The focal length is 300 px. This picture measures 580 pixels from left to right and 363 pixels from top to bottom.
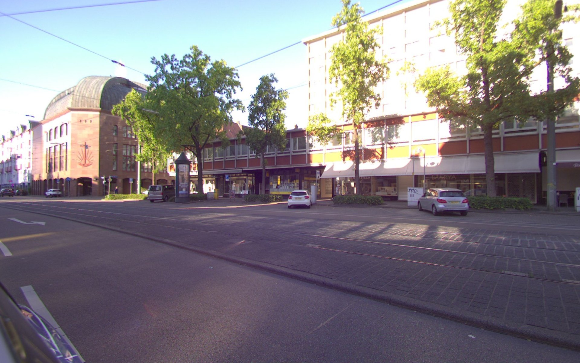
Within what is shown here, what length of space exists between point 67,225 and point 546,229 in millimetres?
18044

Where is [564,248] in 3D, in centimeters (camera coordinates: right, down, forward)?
(612, 146, 661)

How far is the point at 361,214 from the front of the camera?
60.8 feet

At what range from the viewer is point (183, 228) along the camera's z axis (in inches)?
397

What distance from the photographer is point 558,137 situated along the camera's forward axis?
20992 millimetres

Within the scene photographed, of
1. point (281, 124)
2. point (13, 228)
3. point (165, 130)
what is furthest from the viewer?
point (165, 130)

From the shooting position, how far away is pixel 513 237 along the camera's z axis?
7956 mm

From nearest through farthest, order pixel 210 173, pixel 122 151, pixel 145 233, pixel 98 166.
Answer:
1. pixel 145 233
2. pixel 210 173
3. pixel 98 166
4. pixel 122 151

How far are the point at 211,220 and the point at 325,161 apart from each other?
21443 millimetres

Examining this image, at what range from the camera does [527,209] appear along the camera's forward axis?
18.4m

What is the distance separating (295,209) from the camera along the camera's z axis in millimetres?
24175

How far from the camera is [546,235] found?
883cm

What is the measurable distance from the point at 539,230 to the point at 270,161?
2860 cm

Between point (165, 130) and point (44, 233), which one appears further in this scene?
point (165, 130)

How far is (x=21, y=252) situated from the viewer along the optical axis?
6889mm

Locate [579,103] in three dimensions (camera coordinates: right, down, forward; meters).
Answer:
(20.03, -5.06, 20.52)

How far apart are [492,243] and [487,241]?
131 mm

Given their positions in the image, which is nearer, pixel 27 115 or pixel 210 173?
pixel 27 115

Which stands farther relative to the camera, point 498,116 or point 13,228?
point 498,116

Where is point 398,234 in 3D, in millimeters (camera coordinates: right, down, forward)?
(3308, 1547, 8811)

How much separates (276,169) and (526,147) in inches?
935

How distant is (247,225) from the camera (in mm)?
11008

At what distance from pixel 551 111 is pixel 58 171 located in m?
75.2
